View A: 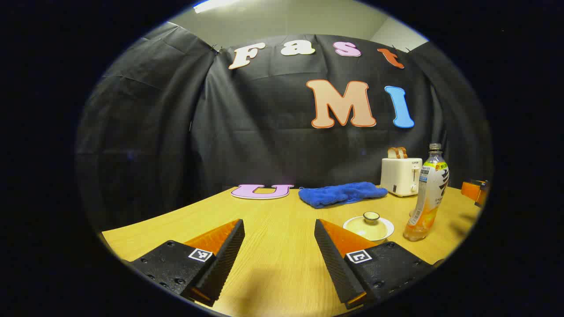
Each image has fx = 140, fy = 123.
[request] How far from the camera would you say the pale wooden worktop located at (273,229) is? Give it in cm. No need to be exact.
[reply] 31
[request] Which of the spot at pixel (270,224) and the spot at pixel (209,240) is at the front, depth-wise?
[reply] spot at pixel (209,240)
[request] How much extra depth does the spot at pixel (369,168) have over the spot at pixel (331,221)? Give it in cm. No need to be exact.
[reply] 35
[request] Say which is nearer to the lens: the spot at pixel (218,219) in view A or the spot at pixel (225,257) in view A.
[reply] spot at pixel (225,257) in view A
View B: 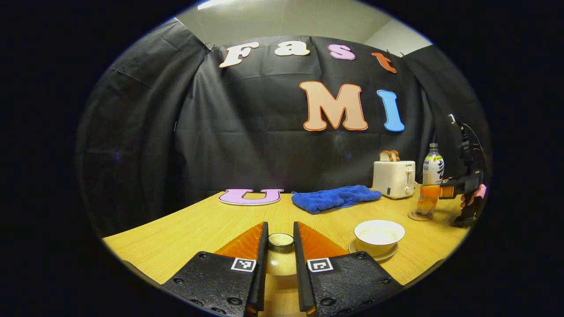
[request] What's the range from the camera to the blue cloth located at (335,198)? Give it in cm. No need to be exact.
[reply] 45
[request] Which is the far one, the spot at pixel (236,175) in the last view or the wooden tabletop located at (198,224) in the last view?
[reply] spot at pixel (236,175) in the last view
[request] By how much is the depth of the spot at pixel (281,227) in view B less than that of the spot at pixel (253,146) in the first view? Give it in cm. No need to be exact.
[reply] 50
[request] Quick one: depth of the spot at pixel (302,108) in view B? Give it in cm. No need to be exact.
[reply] 71
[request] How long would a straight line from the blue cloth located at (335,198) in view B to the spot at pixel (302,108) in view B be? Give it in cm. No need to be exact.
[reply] 54
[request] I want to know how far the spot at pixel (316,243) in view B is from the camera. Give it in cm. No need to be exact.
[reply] 10
